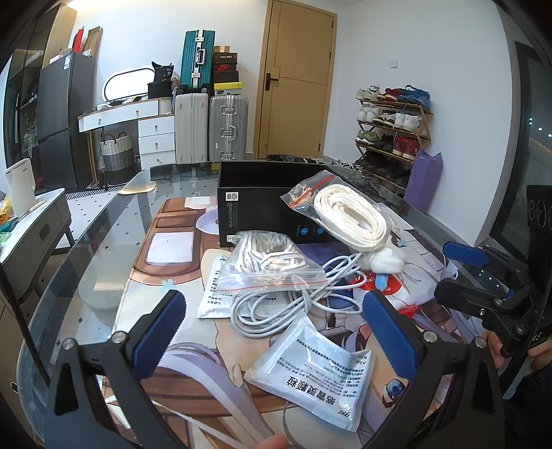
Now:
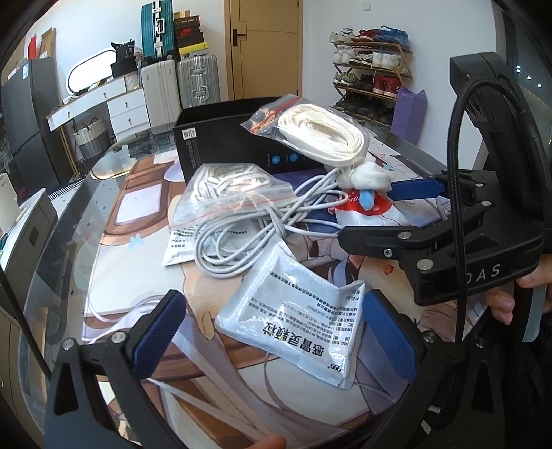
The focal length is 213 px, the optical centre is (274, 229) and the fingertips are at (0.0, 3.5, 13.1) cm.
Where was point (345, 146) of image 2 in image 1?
[370, 234]
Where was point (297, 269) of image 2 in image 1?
[318, 338]
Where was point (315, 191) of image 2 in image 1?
[341, 274]
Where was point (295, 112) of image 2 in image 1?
[330, 193]
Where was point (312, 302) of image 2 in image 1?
[328, 363]
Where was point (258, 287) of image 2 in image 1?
[285, 349]
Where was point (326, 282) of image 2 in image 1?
[340, 348]
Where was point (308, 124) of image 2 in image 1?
[340, 207]
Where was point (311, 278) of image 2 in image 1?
[328, 345]
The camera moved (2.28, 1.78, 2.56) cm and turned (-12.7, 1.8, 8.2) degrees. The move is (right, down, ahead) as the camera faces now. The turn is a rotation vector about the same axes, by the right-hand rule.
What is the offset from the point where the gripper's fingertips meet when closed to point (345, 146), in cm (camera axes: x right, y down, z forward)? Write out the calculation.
In image 1: (370, 234)
Lens distortion: too large to triangulate
Depth ≈ 15.3 cm
Right of the camera ≈ 5.6 cm
Down from the camera ≈ -6.5 cm
Offset = (right, down, depth) - fingertips = (5.6, -6.5, 15.3) - (0.0, 3.5, 13.1) = (5.6, -10.0, 2.2) cm
Between the fingers? no
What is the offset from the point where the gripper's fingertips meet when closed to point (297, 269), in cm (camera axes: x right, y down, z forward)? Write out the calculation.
In image 1: (318, 338)
Lens distortion: too large to triangulate
Depth ≈ 12.2 cm
Right of the camera = (x - centre x) × depth / focal length = (297 - 274) × 12.2 / 213 = 1.3 cm
Down from the camera = (y - centre y) × depth / focal length = (269 - 229) × 12.2 / 213 = 2.3 cm
Offset = (right, down, depth) - fingertips = (1.3, 2.3, 12.2) - (0.0, 3.5, 13.1) = (1.3, -1.2, -0.9) cm
Between the fingers? maybe
